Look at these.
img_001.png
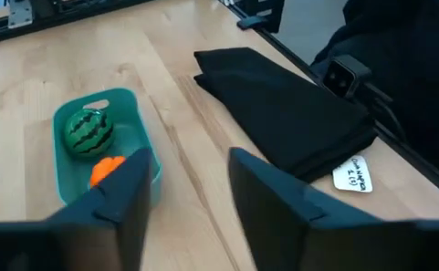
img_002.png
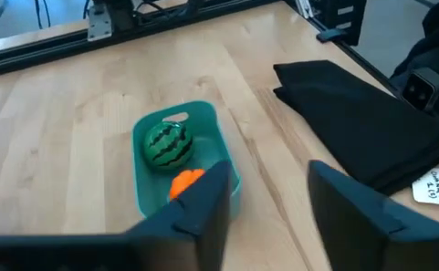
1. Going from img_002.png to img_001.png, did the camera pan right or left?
Right.
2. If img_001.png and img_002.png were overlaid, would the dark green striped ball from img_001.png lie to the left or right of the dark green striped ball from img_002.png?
Left.
